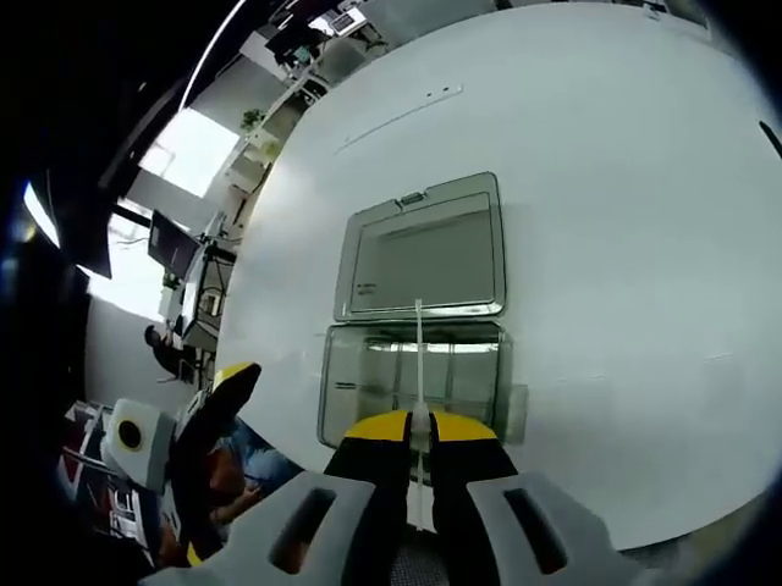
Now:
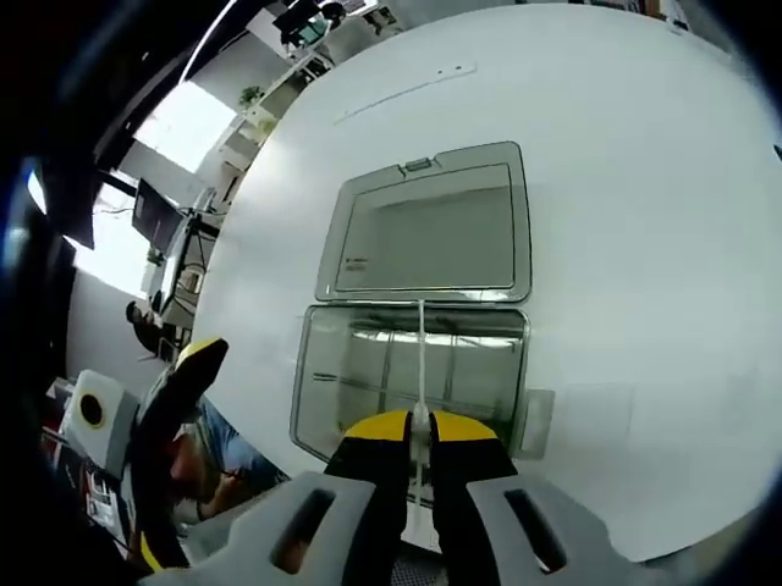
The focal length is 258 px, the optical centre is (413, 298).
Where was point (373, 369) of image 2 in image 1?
[386, 375]
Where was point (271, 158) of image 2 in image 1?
[279, 186]
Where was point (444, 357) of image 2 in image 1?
[444, 361]
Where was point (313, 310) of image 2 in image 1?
[332, 330]
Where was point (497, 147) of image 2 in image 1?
[477, 178]
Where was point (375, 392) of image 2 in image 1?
[389, 395]
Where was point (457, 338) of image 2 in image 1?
[453, 346]
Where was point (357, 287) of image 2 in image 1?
[368, 308]
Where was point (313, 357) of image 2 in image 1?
[334, 369]
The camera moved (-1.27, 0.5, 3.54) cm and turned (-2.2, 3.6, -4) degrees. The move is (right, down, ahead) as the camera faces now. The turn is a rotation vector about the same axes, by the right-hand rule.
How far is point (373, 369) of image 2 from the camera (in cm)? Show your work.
Same point in image 1: (386, 375)
Lens distortion: small
Without the rotation = (386, 375) rotated by (2.2, -3.6, 4) degrees = (365, 362)
Parallax in x = 365 - 373 = -8 px, too small to triangulate
Estimated depth ≈ 20.5 cm
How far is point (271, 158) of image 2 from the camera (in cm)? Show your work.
Same point in image 1: (279, 186)
Lens distortion: too large to triangulate
Estimated depth ≈ 55.4 cm
